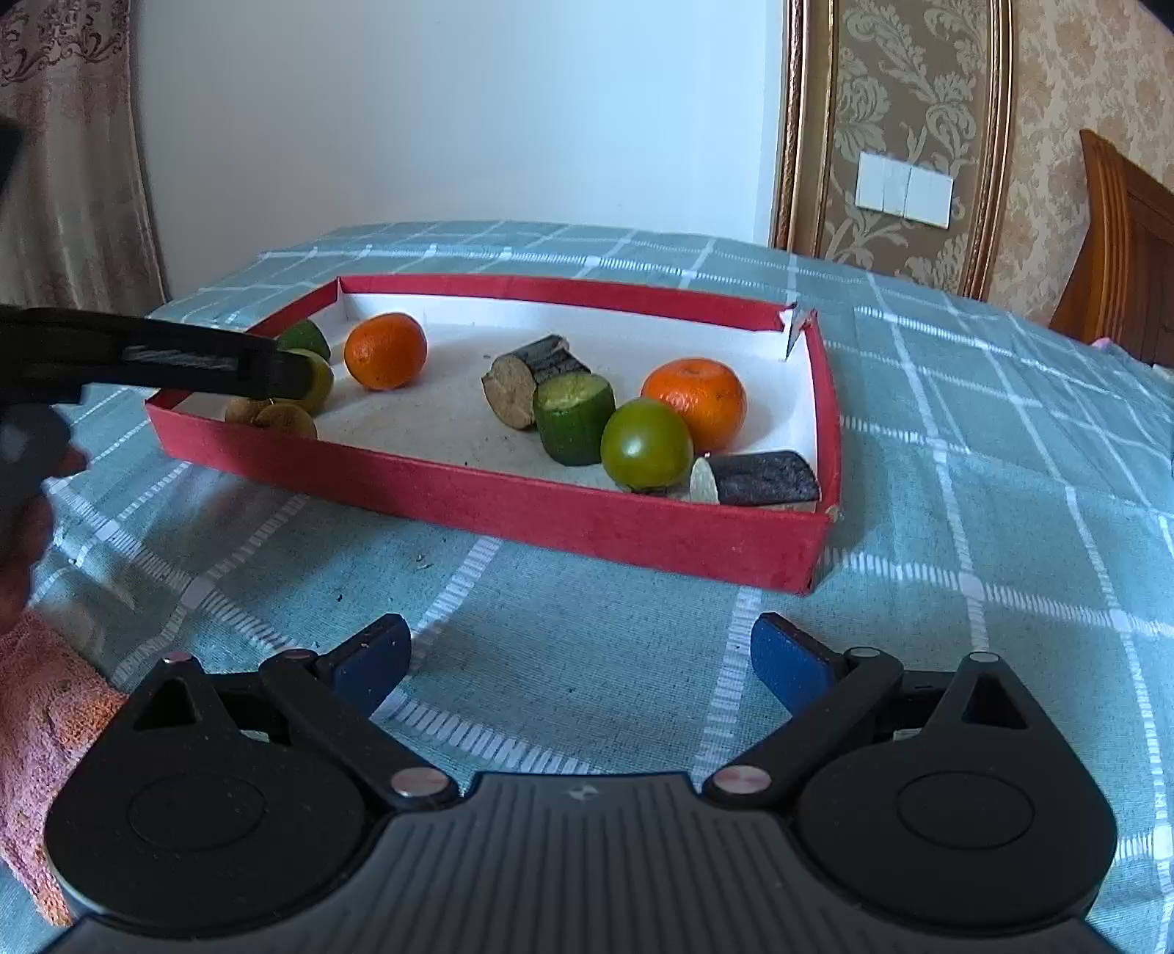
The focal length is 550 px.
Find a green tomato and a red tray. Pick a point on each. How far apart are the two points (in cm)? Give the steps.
Green tomato: at (646, 445), depth ≈ 19.2 cm
Red tray: at (514, 507), depth ≈ 17.2 cm
Gap across the image ≈ 4.9 cm
Depth gap = 19.2 - 17.2 = 2.0 cm
Total distance = √(gap across the image² + depth gap²) = √(4.9² + 2.0²) = 5.3 cm
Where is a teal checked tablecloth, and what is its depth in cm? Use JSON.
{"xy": [991, 456], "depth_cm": 23.4}
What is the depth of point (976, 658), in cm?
7.7
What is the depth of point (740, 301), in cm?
29.2
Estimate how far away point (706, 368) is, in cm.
21.8
